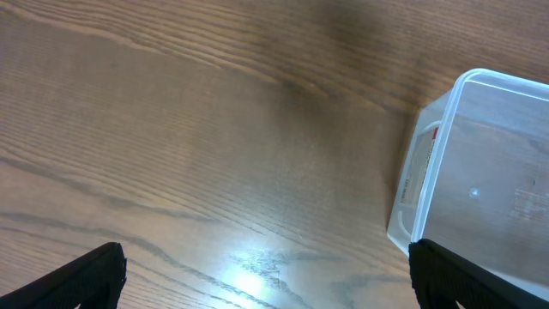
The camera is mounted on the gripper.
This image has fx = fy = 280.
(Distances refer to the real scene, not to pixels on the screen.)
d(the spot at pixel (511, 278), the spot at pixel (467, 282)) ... 13.6 in
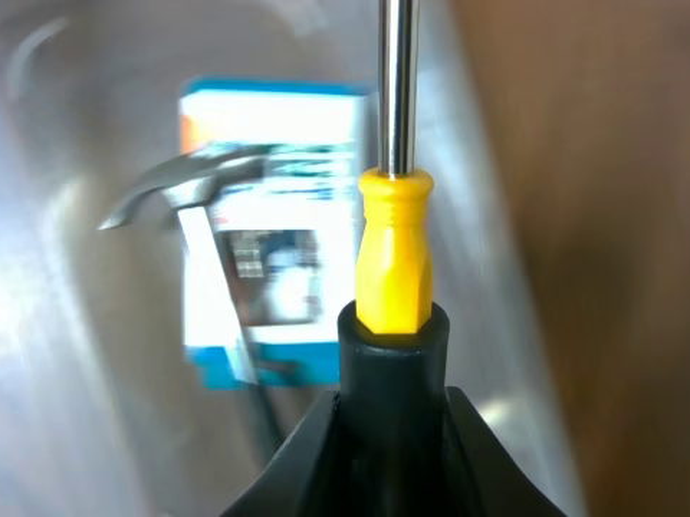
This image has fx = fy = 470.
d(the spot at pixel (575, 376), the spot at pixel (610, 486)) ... 2.8 in
